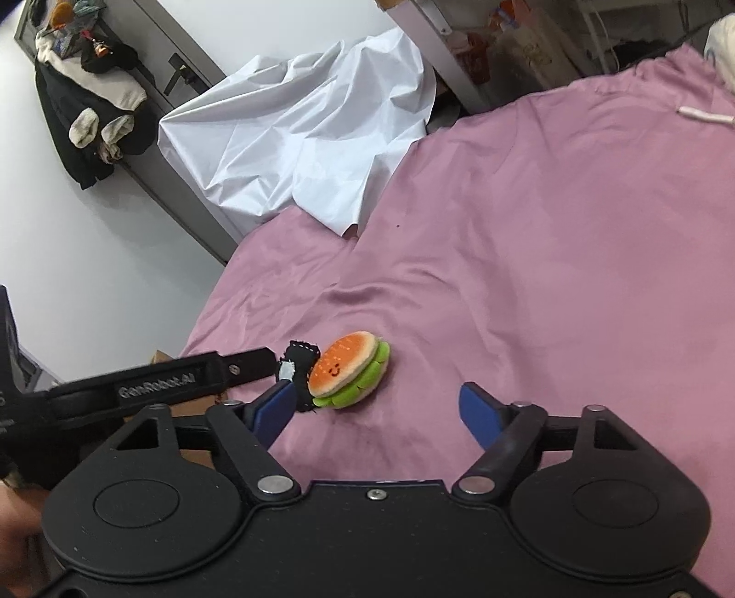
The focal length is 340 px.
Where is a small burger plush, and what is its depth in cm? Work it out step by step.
Position in the image: (350, 368)
Edge pixels: (326, 406), (371, 333)
Apparent span = √((371 − 326)² + (406 − 333)²) = 86 px
Physical span ≈ 5.7 cm
Depth = focal length × physical span / apparent span = 340 × 5.7 / 86 = 22.5 cm
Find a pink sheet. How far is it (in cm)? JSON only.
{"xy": [545, 252], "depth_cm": 20.6}
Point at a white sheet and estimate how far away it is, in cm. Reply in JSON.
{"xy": [312, 131], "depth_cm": 58.2}
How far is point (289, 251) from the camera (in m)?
0.468
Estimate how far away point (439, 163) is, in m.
0.353
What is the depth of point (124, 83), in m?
0.761
